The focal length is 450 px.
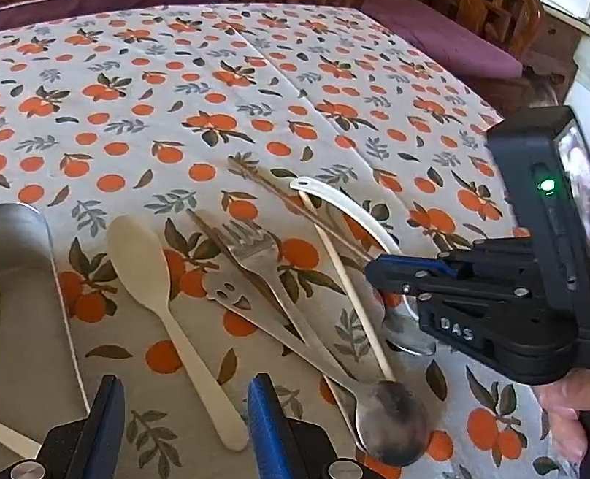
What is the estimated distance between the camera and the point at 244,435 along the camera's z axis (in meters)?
0.208

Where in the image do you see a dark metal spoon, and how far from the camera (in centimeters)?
(392,423), 22.7 centimeters

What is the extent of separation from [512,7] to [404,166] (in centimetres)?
121.4

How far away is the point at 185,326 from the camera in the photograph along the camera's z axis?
244 mm

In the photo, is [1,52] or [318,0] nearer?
[1,52]

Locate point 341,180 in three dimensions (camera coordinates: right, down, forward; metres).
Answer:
(0.039, -0.048, 0.369)

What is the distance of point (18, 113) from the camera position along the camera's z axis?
0.359 meters

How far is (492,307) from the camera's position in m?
0.201

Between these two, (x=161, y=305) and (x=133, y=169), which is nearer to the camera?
(x=161, y=305)

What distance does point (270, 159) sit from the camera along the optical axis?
369 millimetres

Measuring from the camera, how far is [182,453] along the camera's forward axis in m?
0.194

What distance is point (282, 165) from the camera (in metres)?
0.367

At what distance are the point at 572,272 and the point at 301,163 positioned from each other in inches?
9.97

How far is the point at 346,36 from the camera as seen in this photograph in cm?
63.9

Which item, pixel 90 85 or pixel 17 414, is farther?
pixel 90 85

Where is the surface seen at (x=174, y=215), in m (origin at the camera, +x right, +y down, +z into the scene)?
(-0.082, -0.017, 0.302)

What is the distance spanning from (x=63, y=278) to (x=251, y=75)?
0.324 metres

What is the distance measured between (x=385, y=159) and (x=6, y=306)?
33.3cm
